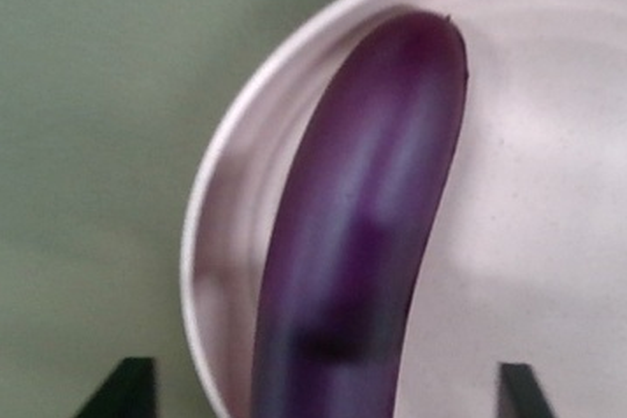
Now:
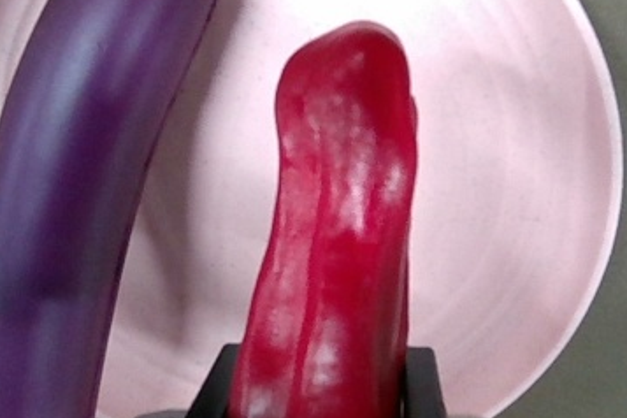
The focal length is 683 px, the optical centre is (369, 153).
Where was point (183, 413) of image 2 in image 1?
on the gripper
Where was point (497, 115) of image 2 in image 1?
out of view
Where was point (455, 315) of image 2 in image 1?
out of view
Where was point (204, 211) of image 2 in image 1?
[463, 333]
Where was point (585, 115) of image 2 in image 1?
out of view
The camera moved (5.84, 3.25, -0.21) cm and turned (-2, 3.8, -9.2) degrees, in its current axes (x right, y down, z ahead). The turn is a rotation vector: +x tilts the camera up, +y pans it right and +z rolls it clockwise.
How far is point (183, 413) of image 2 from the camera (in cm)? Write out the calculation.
In image 1: it moves with the camera, so can't triangulate
Estimated depth ≈ 13.1 cm
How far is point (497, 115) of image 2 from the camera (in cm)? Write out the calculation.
In image 1: out of view, so can't triangulate
Estimated depth ≈ 19.3 cm
